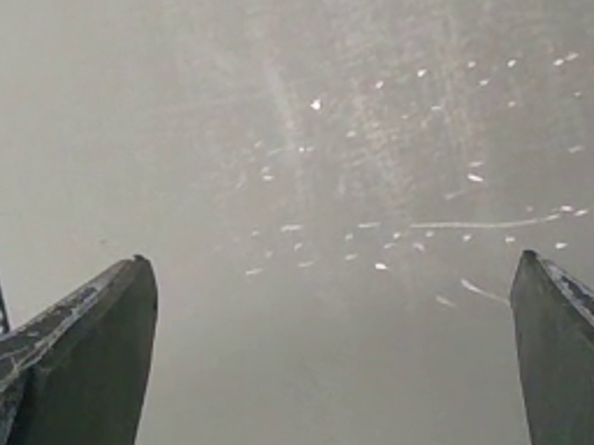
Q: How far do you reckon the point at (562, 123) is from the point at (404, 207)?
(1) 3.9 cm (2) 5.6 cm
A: (2)
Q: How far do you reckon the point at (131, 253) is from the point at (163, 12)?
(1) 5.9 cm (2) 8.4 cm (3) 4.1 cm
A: (2)
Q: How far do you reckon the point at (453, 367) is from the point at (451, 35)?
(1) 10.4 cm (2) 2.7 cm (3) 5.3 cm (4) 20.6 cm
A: (1)
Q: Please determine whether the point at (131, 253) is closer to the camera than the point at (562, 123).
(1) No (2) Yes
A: (1)
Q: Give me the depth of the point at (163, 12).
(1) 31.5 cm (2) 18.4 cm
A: (1)
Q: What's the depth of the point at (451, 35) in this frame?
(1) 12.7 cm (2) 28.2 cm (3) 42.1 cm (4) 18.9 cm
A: (2)
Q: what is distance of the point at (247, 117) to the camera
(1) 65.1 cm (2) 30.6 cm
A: (2)
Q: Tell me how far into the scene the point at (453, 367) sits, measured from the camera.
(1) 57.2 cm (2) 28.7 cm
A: (2)
